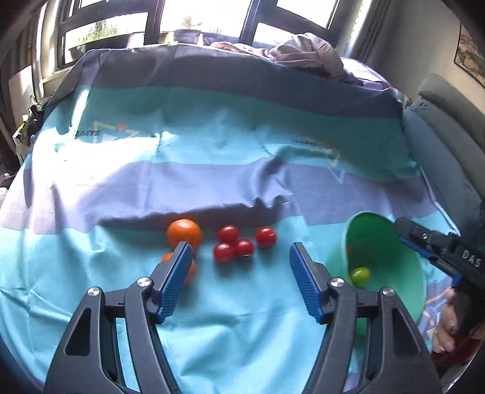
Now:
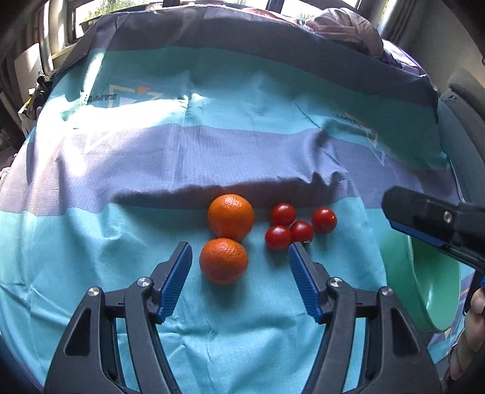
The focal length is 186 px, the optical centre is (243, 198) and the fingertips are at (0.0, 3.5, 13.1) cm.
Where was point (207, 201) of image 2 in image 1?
[166, 225]
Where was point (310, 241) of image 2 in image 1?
[251, 255]
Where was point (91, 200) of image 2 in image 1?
[82, 223]
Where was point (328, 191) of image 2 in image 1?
[270, 213]
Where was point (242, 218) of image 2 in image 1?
[192, 237]
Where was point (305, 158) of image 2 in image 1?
[251, 186]
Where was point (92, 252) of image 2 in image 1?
[83, 262]
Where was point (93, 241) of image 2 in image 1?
[84, 253]
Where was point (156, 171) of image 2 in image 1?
[131, 201]
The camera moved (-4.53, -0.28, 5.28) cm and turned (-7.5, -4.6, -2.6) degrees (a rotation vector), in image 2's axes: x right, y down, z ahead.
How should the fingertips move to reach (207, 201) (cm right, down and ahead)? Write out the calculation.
In image 1: (166, 225)
Lens distortion: too large to triangulate
Depth ≈ 18.7 cm
Right of the camera = (x − centre x) × depth ÷ focal length = (207 − 243) × 18.7 ÷ 186 = -3.6 cm
Down from the camera = (y − centre y) × depth ÷ focal length = (201 − 198) × 18.7 ÷ 186 = 0.3 cm
Offset = (right, down, depth) − fingertips = (-3.6, 0.3, 18.7) − (0.0, 3.5, 13.1) = (-3.6, -3.2, 5.6) cm
If I closed now, would that point be between the fingertips? no
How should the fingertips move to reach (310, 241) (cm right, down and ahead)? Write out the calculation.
In image 1: (251, 255)
Lens distortion: too large to triangulate
Depth ≈ 18.4 cm
Right of the camera ≈ 7.1 cm
Down from the camera ≈ 4.6 cm
Offset = (right, down, depth) − fingertips = (7.1, 4.6, 18.4) − (0.0, 3.5, 13.1) = (7.1, 1.1, 5.3) cm
If I closed now, would that point be between the fingertips? no
